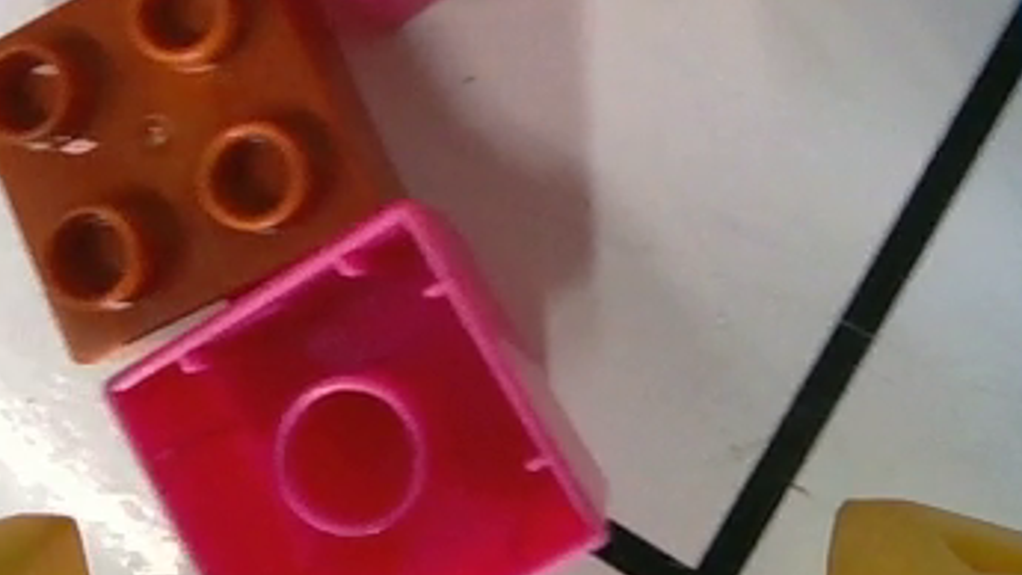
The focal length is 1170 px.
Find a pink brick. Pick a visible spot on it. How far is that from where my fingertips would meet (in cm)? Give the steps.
Where the fingertips would meet: at (451, 572), depth ≈ 9.3 cm
Pink brick: at (356, 451), depth ≈ 10.0 cm
Forward = object depth − fingertip depth = 10.0 − 9.3 = 0.7 cm
Right of the fingertips ≈ -0.8 cm
Down from the fingertips ≈ -0.8 cm
Straight-line distance = √(forward² + right² + down²) = √(0.7² + (-0.8)² + (-0.8)²) = 1.3 cm
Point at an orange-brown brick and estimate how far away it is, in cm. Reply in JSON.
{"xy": [179, 140], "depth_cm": 10.5}
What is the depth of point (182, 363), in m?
0.100
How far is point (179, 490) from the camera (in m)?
0.098
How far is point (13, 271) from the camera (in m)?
0.128
